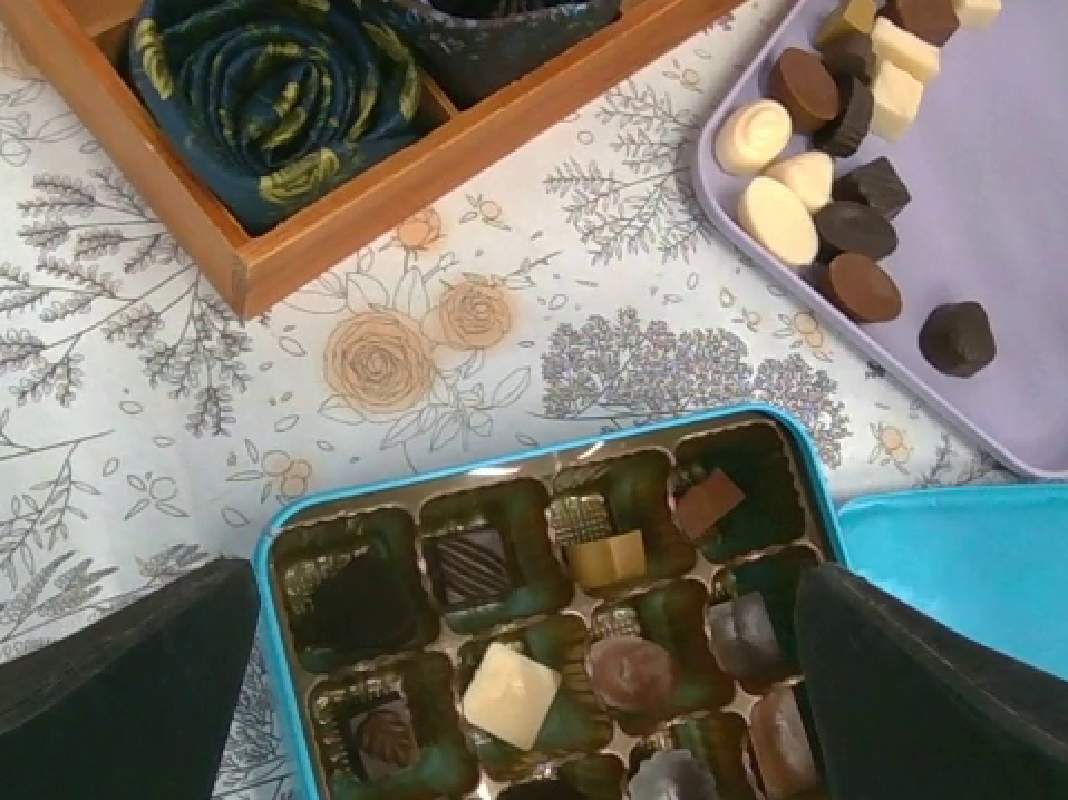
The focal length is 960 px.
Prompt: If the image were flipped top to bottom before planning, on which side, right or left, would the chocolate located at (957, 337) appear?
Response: right

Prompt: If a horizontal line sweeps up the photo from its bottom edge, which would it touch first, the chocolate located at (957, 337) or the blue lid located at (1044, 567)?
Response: the blue lid

